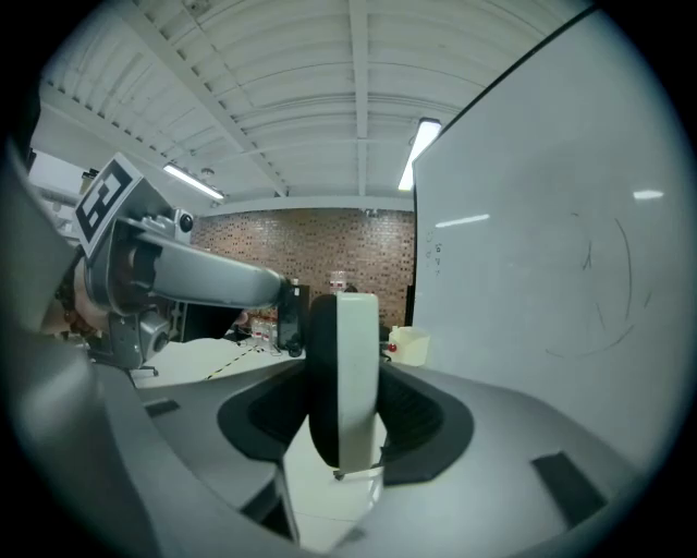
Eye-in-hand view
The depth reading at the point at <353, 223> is 2.83 m.
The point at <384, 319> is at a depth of 2.70 m.
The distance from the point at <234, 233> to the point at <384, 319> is 3.43 m.
